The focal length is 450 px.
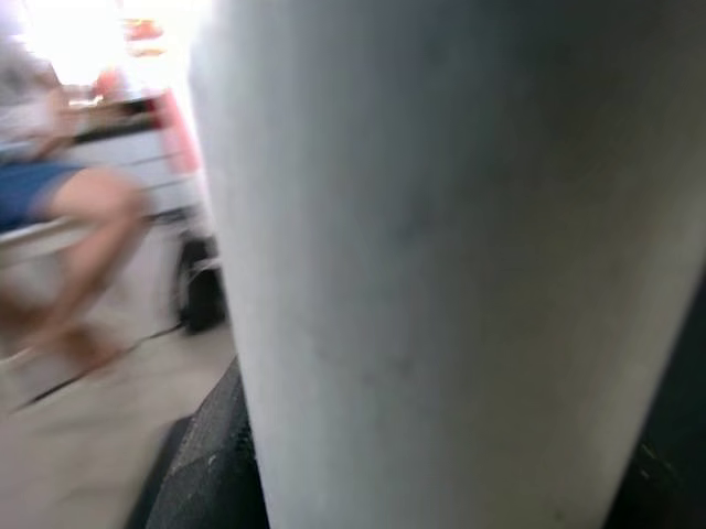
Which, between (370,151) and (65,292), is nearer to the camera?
(370,151)

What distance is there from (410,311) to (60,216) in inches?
43.76

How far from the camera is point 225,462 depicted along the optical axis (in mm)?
61

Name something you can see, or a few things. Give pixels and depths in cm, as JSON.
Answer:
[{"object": "leg", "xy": [440, 265], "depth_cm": 4.7}, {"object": "blurred seated person", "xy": [66, 209], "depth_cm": 94.6}]

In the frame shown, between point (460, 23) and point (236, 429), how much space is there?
58mm

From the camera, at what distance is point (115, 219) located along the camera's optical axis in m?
0.939

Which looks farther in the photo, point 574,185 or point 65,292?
point 65,292

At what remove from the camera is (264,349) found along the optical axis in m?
0.060

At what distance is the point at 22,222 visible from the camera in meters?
0.951

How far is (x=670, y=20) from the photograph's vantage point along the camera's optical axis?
0.128ft

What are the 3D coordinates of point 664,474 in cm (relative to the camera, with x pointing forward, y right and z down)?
(6.2, 4.3, 3.0)

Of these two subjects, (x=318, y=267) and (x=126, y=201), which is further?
(x=126, y=201)

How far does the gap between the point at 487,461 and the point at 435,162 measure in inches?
1.51

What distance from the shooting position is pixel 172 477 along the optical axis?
61 mm

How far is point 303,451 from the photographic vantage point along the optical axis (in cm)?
6.1

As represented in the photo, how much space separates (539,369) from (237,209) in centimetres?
4.0

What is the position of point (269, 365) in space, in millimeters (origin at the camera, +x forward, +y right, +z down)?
(60, -11, 14)

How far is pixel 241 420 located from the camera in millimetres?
65
